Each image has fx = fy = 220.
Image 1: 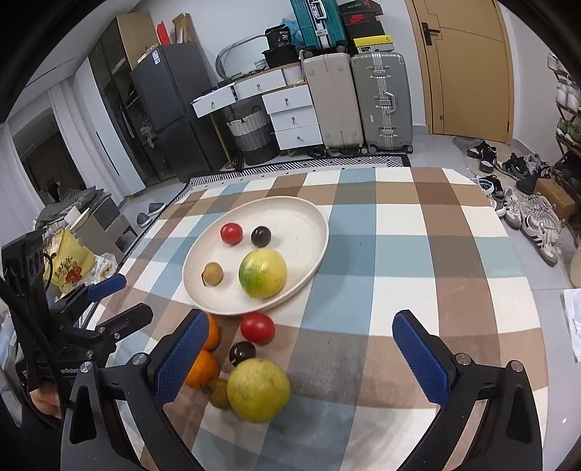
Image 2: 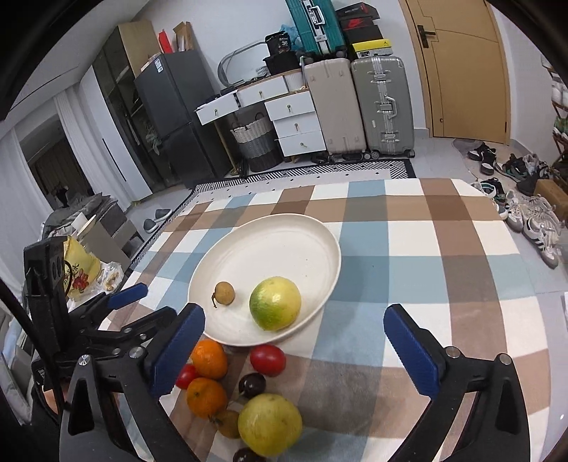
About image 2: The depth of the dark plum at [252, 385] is 6 inches.
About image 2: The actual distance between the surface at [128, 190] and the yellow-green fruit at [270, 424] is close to 151 inches.
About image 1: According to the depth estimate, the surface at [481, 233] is 9 inches from the camera.
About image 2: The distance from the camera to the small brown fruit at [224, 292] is 10 inches.
